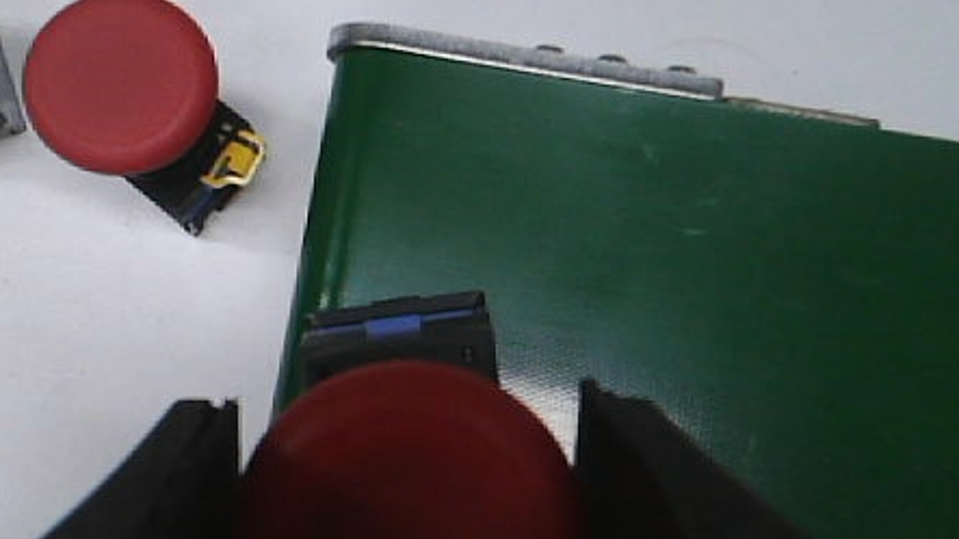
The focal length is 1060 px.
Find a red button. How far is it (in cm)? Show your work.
Pixel: (122, 81)
Opposite edges: (24, 83), (217, 83)
Span in pixels = 217 - 24 = 193 px
Actual span: about 3.8 cm
Distance from the camera = focal length * actual span / span in pixels = 1060 * 3.8 / 193 = 20.9 cm
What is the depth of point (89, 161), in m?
0.209
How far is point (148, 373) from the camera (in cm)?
27.5
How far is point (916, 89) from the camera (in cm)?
29.1
